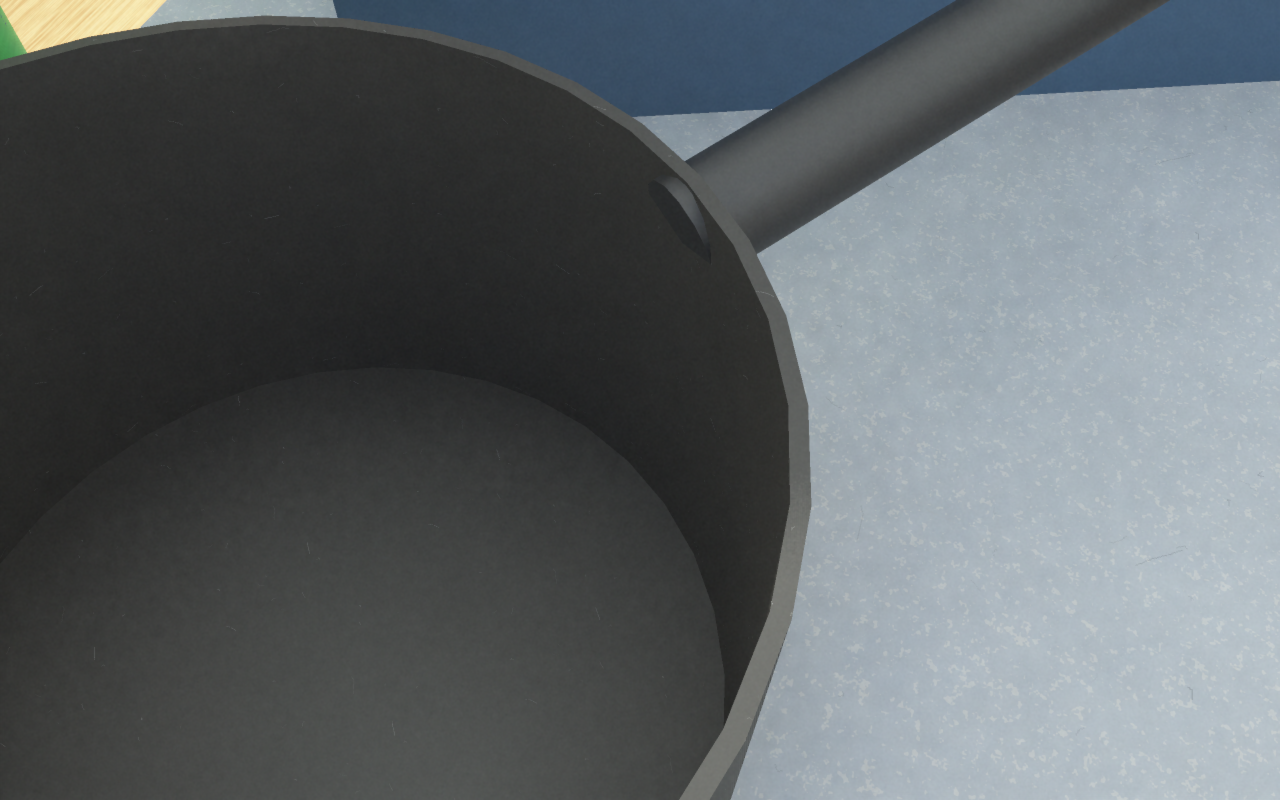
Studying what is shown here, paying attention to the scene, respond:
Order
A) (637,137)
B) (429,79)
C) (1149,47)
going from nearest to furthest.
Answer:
(637,137) → (429,79) → (1149,47)

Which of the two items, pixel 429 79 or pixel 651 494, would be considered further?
pixel 651 494

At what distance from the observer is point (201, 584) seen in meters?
0.26

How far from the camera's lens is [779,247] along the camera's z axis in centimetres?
33.3

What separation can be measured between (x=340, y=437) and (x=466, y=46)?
123mm

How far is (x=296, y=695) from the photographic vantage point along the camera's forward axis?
24.6 cm

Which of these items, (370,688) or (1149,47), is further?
(1149,47)

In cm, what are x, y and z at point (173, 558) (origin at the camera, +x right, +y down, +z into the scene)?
(-11.9, 4.0, 26.7)

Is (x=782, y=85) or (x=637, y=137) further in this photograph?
(x=782, y=85)

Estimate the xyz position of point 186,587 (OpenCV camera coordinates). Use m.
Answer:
(-0.113, 0.047, 0.262)

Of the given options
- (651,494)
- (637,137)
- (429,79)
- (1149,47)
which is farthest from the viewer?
(1149,47)

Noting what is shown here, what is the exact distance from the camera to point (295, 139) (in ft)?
0.78

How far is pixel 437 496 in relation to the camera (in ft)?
0.91

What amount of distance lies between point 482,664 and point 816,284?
15.4cm

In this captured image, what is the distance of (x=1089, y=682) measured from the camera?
250mm

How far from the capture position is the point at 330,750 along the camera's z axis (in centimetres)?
23.8

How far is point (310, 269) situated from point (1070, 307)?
0.22 metres

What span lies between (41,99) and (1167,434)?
288 millimetres

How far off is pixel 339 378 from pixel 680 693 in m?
0.13

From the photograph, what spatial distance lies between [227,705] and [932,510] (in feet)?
0.60

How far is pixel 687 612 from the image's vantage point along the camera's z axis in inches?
10.13

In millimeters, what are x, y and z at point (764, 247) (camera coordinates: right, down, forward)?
(23, -28, 195)

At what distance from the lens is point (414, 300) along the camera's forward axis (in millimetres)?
277
